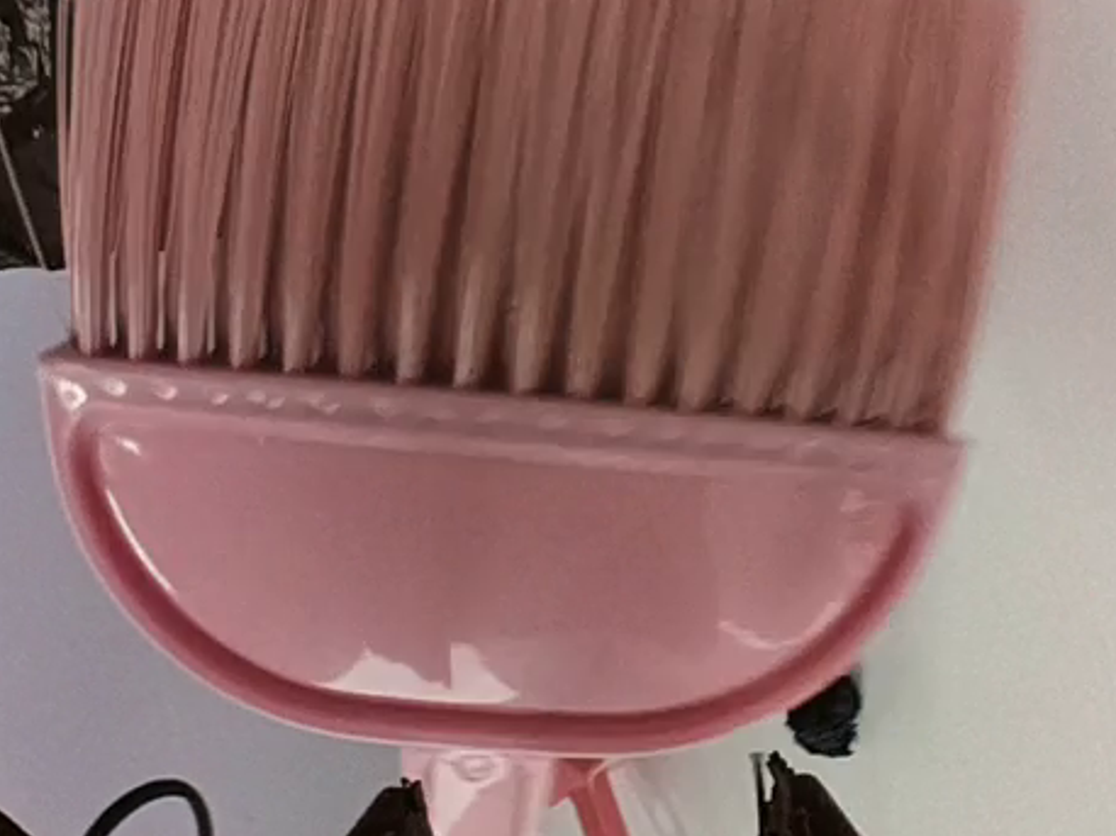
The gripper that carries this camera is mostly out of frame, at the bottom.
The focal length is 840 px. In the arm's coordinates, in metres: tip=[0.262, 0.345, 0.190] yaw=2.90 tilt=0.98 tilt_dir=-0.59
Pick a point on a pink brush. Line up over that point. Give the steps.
Pink brush: at (495, 544)
Spot straight below the gripper: (762, 742)
Error right in the picture ≈ -0.013 m
Error up in the picture ≈ 0.035 m
Picture right, in the arm's axes = (cos(yaw), sin(yaw)) = (cos(2.90), sin(2.90)) = (-0.971, 0.239)
Picture up, in the arm's axes = (-sin(yaw), cos(yaw)) = (-0.239, -0.971)
Move = error right * picture right + error up * picture up = -0.013 * (-0.971, 0.239) + 0.035 * (-0.239, -0.971) = (0.004, -0.037) m
Goal = tip + move = (0.262, 0.345) + (0.004, -0.037) = (0.266, 0.308) m
Length of the move = sqrt(0.004^2 + (-0.037)^2) = 0.037 m
Lined up before the move (within 0.02 m)? 0.037 >= 0.02, so no
